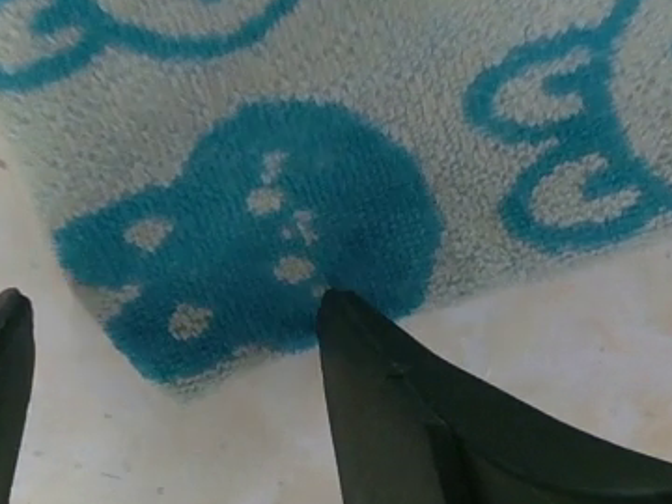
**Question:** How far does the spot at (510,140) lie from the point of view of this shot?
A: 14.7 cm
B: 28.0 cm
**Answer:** A

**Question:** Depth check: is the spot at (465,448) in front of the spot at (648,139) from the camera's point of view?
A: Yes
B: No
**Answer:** A

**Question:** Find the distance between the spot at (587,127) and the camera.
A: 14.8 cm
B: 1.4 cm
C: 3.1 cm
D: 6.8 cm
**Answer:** A

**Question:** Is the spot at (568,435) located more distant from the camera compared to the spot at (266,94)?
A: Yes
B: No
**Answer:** B

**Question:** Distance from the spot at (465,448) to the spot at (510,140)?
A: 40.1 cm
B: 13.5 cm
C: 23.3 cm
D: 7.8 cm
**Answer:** D

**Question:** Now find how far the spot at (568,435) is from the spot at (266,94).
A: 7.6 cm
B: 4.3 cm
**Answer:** A

